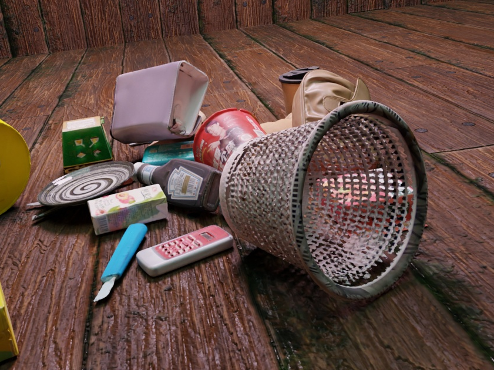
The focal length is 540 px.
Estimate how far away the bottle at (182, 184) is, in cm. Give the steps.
Opposite edges: (132, 175), (219, 190)
Real size across the line of sight ~ 15.0 cm
Size in the image = sqrt((219 - 132)**2 + (190 - 175)**2) = 88 px
Distance from the camera = focal length * real size / size in the image = 540 * 15.0 / 88 = 92.0 cm
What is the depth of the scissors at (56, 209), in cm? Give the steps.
Opposite edges: (31, 219), (133, 180)
Real size across the line of sight ~ 19.7 cm
Size in the image = sqrt((133 - 31)**2 + (219 - 180)**2) = 109 px
Distance from the camera = focal length * real size / size in the image = 540 * 19.7 / 109 = 97.6 cm
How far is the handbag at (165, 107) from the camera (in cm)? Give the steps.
Opposite edges: (114, 99), (204, 99)
Real size across the line of sight ~ 17.9 cm
Size in the image = 204 - 114 = 90 px
Distance from the camera = focal length * real size / size in the image = 540 * 17.9 / 90 = 107.4 cm
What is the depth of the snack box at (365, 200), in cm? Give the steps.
Opposite edges: (311, 193), (413, 202)
Real size across the line of sight ~ 15.2 cm
Size in the image = sqrt((413 - 311)**2 + (202 - 193)**2) = 102 px
Distance from the camera = focal length * real size / size in the image = 540 * 15.2 / 102 = 80.5 cm
